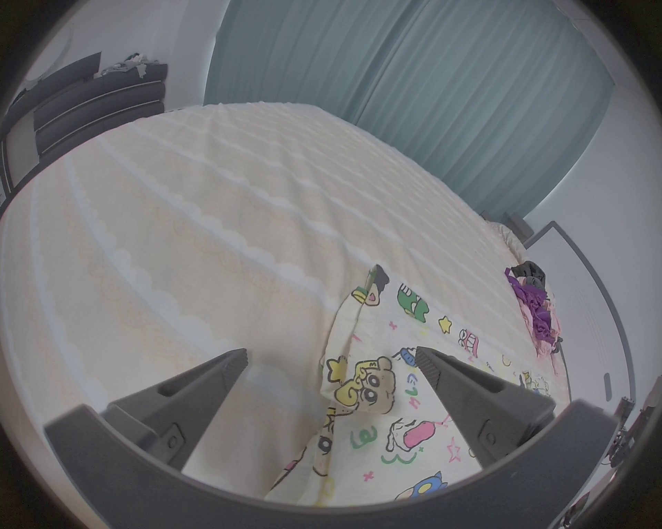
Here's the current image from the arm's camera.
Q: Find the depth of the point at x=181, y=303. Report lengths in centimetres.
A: Estimated at 9.7 cm.
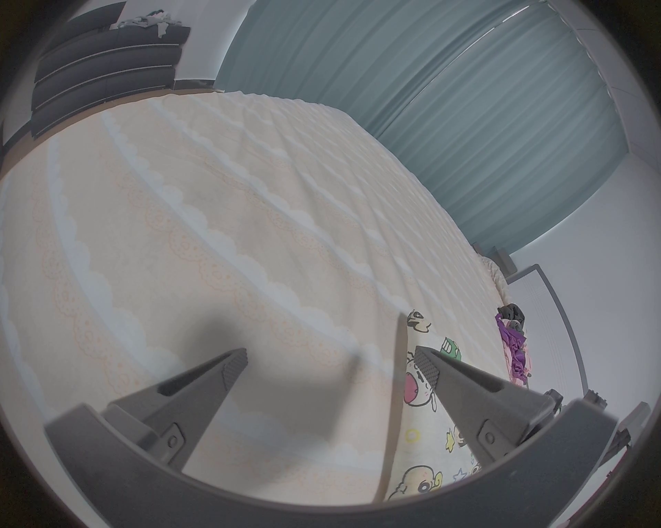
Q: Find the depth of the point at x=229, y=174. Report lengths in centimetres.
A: Estimated at 14.5 cm.
